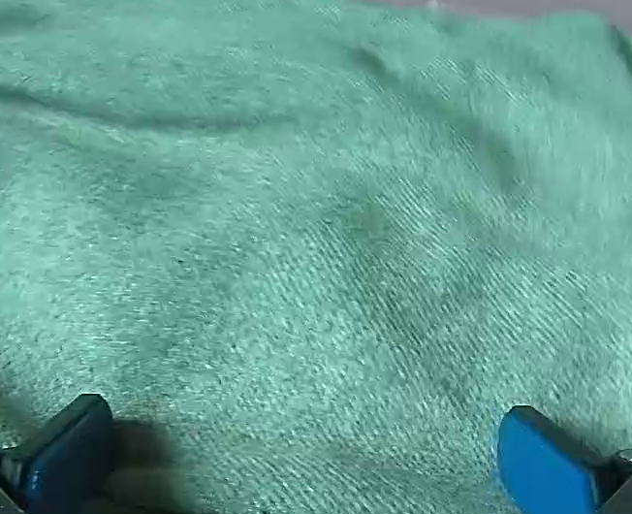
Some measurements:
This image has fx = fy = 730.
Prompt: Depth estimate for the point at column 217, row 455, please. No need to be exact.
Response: around 6 in

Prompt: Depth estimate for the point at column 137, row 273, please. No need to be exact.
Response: around 7 in

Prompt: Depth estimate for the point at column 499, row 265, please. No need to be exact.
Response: around 7 in

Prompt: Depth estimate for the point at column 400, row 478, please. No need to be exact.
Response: around 6 in

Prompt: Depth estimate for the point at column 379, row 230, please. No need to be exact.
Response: around 7 in

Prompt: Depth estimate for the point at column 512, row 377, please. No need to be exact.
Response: around 6 in

